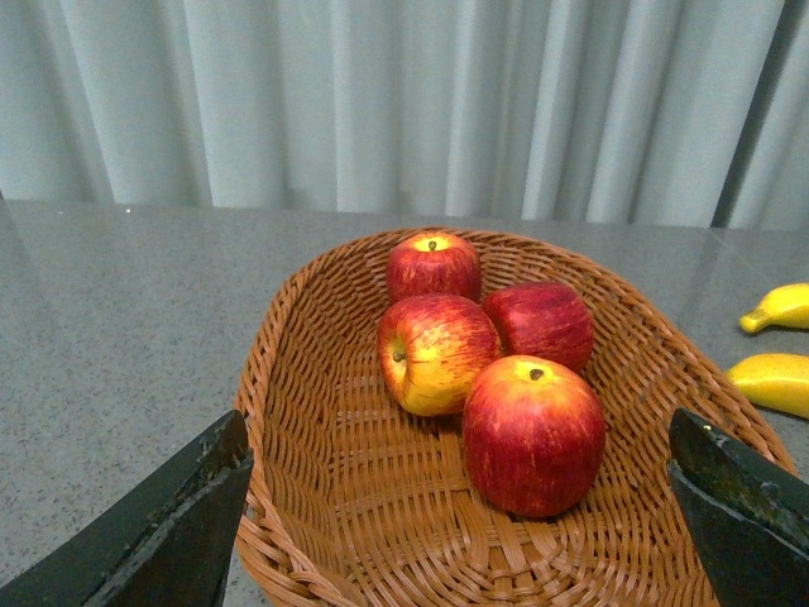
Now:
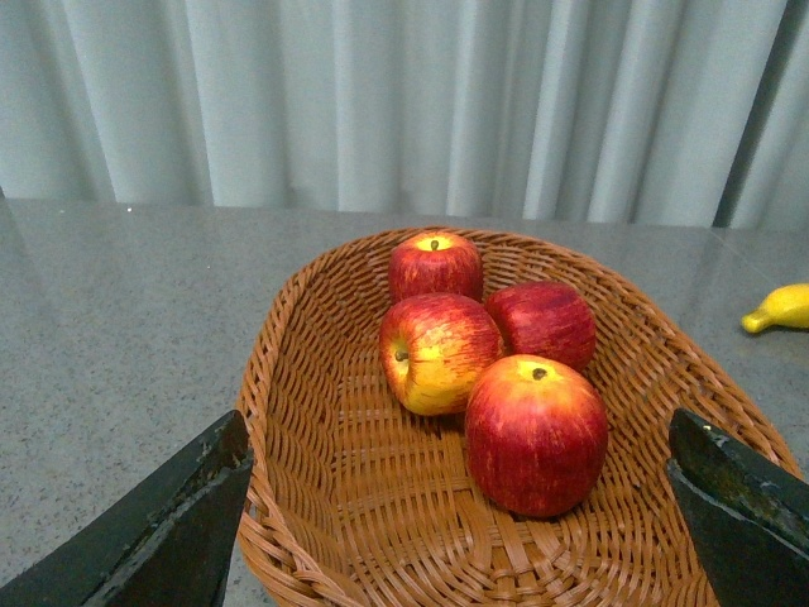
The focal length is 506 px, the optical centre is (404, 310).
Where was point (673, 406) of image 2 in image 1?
[670, 406]
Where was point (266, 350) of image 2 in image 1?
[263, 351]
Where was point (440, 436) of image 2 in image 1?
[438, 437]
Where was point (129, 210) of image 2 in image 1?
[128, 211]
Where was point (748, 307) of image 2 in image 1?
[746, 307]
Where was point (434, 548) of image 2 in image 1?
[431, 548]
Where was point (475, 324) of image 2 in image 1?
[473, 324]
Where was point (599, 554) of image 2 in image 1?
[596, 554]
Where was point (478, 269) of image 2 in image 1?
[476, 270]
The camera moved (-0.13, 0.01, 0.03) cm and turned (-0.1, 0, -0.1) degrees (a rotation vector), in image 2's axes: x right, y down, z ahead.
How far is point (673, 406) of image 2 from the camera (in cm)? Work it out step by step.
Same point in image 1: (670, 406)
Lens distortion: small
Without the rotation = (670, 406) rotated by (0.1, 0, 0.1) degrees = (670, 406)
Disparity in x = 670 - 673 = -3 px, too small to triangulate
Estimated depth: about 26.8 cm
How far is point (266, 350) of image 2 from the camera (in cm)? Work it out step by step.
Same point in image 1: (263, 351)
Lens distortion: small
Without the rotation = (263, 351) rotated by (0.1, 0, 0.1) degrees = (263, 350)
Disparity in x = 263 - 266 = -3 px, too small to triangulate
Estimated depth: about 26.9 cm
